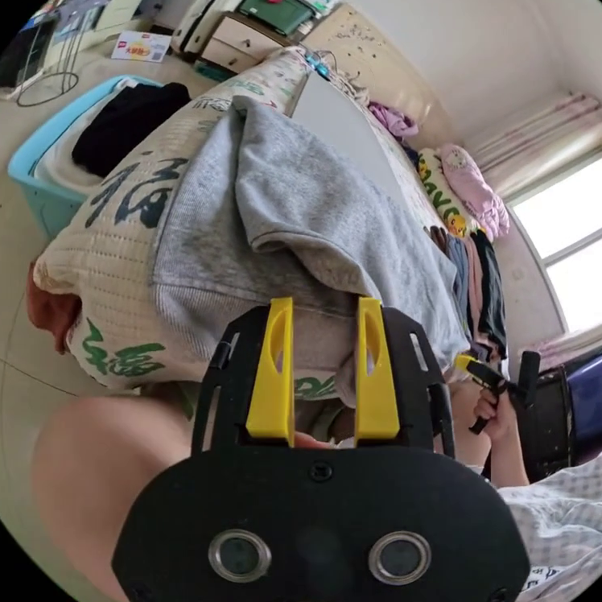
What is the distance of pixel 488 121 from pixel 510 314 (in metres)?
2.21

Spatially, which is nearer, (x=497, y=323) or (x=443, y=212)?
(x=497, y=323)

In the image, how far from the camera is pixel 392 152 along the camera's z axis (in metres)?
1.13

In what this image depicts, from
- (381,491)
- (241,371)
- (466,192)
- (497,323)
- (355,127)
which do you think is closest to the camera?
(381,491)

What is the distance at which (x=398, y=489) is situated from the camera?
40 mm

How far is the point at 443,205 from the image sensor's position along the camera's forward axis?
4.235ft

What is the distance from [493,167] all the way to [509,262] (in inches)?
39.73

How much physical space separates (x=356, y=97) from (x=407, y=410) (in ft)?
6.68

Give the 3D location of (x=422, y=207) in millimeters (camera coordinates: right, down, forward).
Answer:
(555, -436, 892)

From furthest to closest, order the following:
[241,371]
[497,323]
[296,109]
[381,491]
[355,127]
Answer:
1. [355,127]
2. [497,323]
3. [296,109]
4. [241,371]
5. [381,491]

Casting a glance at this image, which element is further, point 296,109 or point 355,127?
point 355,127

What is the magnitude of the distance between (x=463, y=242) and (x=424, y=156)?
1468 mm

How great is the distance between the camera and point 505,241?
1.41m

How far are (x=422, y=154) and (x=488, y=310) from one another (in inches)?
69.91

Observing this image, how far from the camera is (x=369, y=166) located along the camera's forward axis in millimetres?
555

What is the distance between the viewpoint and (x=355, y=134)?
662mm

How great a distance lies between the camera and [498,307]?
54.2 cm

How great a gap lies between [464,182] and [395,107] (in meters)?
1.13

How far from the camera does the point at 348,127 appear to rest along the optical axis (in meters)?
0.65

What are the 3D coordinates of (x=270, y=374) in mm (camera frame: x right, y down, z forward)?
(-11, 27, 80)

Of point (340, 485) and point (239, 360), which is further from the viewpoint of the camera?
point (239, 360)

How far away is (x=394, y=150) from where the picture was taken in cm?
121.0

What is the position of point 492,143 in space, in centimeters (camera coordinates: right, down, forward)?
(193.5, -163.4, 141.0)
